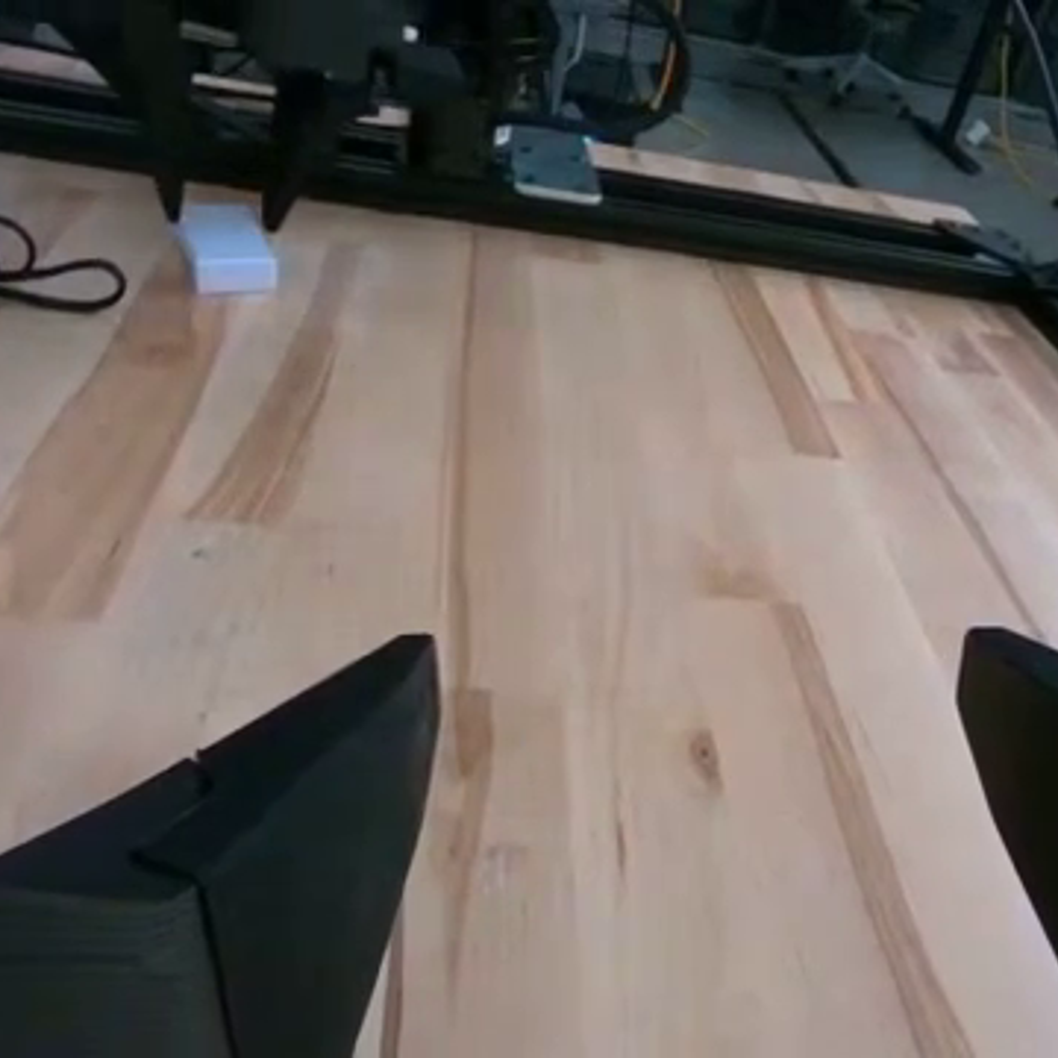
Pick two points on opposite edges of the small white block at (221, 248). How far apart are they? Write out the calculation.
Physical size ~ 3.7 cm
Edge pixels: (183, 248), (271, 248)
Size in pixels = 271 - 183 = 88 px
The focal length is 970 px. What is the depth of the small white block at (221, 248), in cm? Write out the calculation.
Distance = focal length * physical size / size in pixels = 970 * 3.7 / 88 = 40.8 cm
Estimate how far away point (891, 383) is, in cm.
49.1
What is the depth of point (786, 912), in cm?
24.4
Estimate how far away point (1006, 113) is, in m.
3.83
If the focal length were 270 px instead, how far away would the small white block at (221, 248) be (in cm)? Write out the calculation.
Distance = focal length * physical size / size in pixels = 270 * 3.7 / 88 = 11.4 cm
